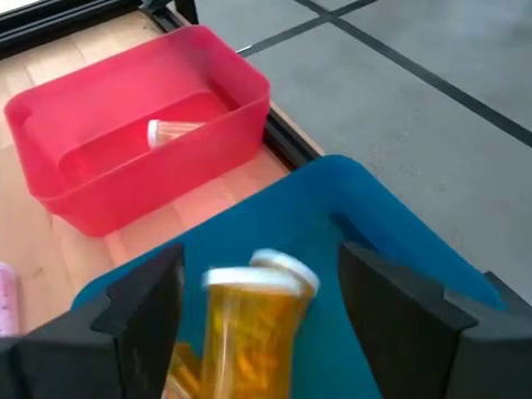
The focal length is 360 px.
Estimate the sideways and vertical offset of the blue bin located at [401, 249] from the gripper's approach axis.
The gripper should go 89 mm to the right and 47 mm down.
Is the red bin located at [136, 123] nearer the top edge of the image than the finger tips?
Yes.
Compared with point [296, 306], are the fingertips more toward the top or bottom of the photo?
The fingertips are closer to the top edge than point [296, 306].
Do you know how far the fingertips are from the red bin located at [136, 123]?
285 mm away.
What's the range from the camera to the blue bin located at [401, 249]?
I'd estimate 213 mm.
